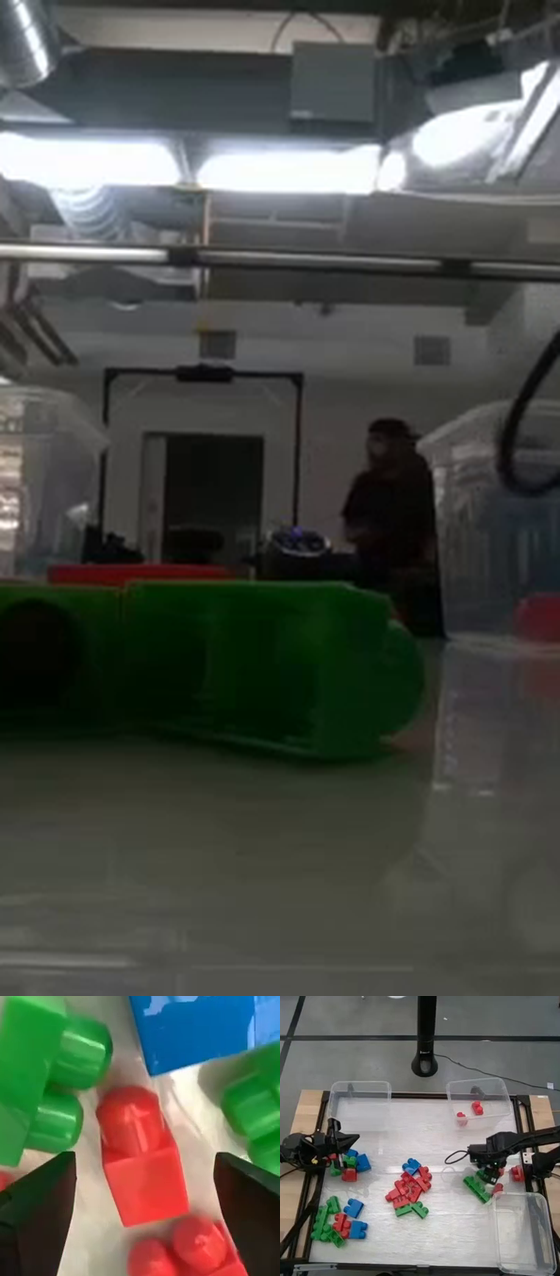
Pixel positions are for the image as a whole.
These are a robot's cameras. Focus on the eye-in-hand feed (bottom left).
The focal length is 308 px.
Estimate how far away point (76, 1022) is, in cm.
10.6
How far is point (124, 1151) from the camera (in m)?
0.128
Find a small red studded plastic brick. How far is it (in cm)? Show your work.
Location: (140, 1157)
Edge pixels: (124, 1087), (155, 1220)
Size in pixels = √((155 − 124)² + (1220 − 1087)²) = 137 px
Physical size ≈ 6.2 cm
Distance from the camera = focal length × physical size / size in pixels = 308 × 6.2 / 137 = 13.9 cm
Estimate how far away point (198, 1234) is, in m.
0.170
